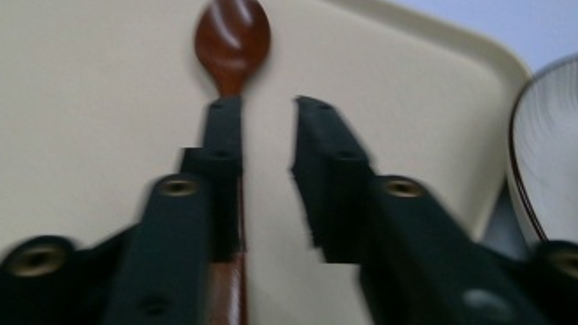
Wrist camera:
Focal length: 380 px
Would a person facing the camera need to reach to their left to get the white bowl at pixel [559, 113]?
Answer: yes
Once the photo is flipped left to right, which side of the frame holds the white bowl at pixel [559, 113], right or left?
Answer: left
